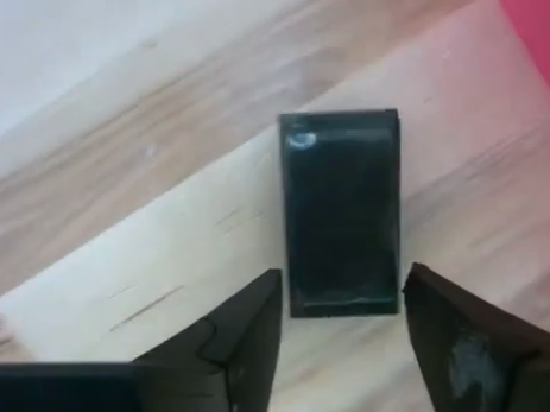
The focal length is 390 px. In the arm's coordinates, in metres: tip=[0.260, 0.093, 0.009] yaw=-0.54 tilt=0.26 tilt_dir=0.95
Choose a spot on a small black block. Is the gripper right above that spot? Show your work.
Small black block: at (340, 214)
Where the gripper would land: (345, 281)
Gap right in the picture: about -0.002 m
Gap up in the picture: about 0.020 m
Picture right, in the arm's axes = (cos(yaw), sin(yaw)) = (cos(-0.54), sin(-0.54)) = (0.858, -0.514)
Picture up, in the arm's axes = (-sin(yaw), cos(yaw)) = (0.514, 0.858)
Move = gap right * picture right + gap up * picture up = -0.002 * (0.858, -0.514) + 0.020 * (0.514, 0.858) = (0.009, 0.018) m
Target = tip + move = (0.260, 0.093) + (0.009, 0.018) = (0.269, 0.111) m
Distance to move = sqrt(0.009^2 + 0.018^2) = 0.02012 m
Lined up (within 0.02 m)? 0.02012 >= 0.02, so no
